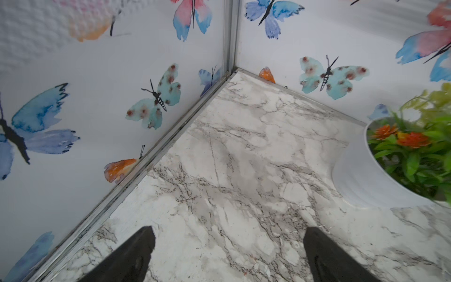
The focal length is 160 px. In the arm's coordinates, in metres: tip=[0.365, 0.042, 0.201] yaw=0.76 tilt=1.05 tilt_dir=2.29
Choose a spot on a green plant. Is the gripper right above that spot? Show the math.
Green plant: pixel (409, 146)
Spot straight below the gripper: (218, 246)
Offset right in the image ≈ 0.231 m
Offset up in the image ≈ 0.096 m
Image right, in the arm's axes = (cos(yaw), sin(yaw)) = (cos(0.76), sin(0.76)) = (0.725, 0.689)
Image up, in the arm's axes = (-sin(yaw), cos(yaw)) = (-0.689, 0.725)
Move = offset right · image right + offset up · image up = 0.231 · (0.725, 0.689) + 0.096 · (-0.689, 0.725) = (0.101, 0.229) m
Goal = tip + move = (0.365, 0.042) + (0.101, 0.229) = (0.466, 0.271) m
Distance to move = √(0.101² + 0.229²) = 0.250 m
Lined up (within 0.02 m)? 0.250 ≥ 0.02, so no
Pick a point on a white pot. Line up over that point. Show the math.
White pot: pixel (365, 185)
Spot straight below the gripper: (218, 246)
Offset right in the image ≈ 0.220 m
Offset up in the image ≈ 0.073 m
Image right, in the arm's axes = (cos(yaw), sin(yaw)) = (cos(0.76), sin(0.76)) = (0.725, 0.689)
Image up, in the arm's axes = (-sin(yaw), cos(yaw)) = (-0.689, 0.725)
Move = offset right · image right + offset up · image up = 0.220 · (0.725, 0.689) + 0.073 · (-0.689, 0.725) = (0.109, 0.205) m
Goal = tip + move = (0.365, 0.042) + (0.109, 0.205) = (0.474, 0.247) m
Distance to move = √(0.109² + 0.205²) = 0.232 m
Lined up before the move (within 0.02 m)? 0.232 ≥ 0.02, so no
